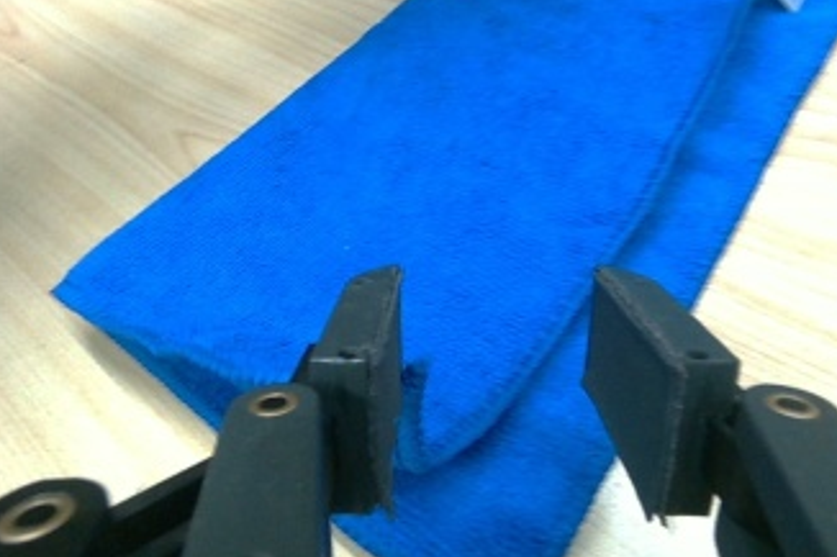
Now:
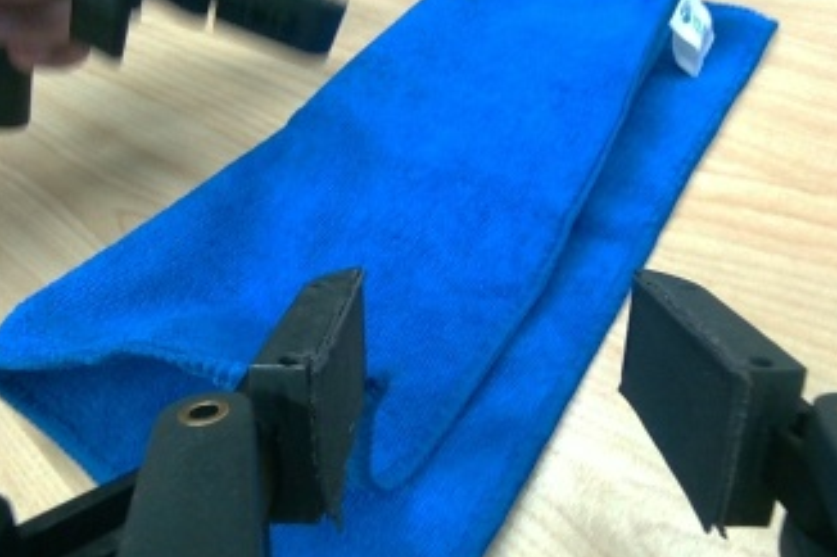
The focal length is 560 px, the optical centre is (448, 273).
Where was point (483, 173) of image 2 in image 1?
[575, 102]
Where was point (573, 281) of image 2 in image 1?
[677, 214]
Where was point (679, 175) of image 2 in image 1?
[783, 112]
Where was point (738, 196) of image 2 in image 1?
out of view
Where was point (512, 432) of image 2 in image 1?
hidden
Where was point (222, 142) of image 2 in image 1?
[285, 65]
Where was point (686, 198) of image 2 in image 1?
[789, 137]
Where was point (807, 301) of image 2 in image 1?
out of view
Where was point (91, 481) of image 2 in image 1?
[173, 400]
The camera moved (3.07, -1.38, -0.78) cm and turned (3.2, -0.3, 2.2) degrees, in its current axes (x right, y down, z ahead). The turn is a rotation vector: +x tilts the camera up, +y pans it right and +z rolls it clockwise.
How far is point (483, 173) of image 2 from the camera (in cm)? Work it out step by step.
In image 1: (575, 102)
Lens distortion: small
With the camera's turn undone = (575, 102) rotated by (-3.2, 0.3, -2.2) degrees = (570, 131)
Disparity in x = 570 - 483 = 87 px
Pixels from centre = 570 - 448 = 122 px
Depth = (focal length × move right - pixels from centre × move ahead) / disparity = (560 × 3.07 - 122 × (-0.78)) / 87 = (1719.2 - (-95.16)) / 87 = 1814.36 / 87 = 20.9 cm
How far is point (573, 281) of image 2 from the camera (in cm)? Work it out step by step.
In image 1: (677, 214)
Lens distortion: small
With the camera's turn undone = (677, 214) rotated by (-3.2, 0.3, -2.2) degrees = (678, 237)
Disparity in x = 678 - 573 = 105 px
Pixels from centre = 678 - 448 = 230 px
Depth = (focal length × move right - pixels from centre × move ahead) / disparity = (560 × 3.07 - 230 × (-0.78)) / 105 = (1719.2 - (-179.4)) / 105 = 1898.6 / 105 = 18.1 cm
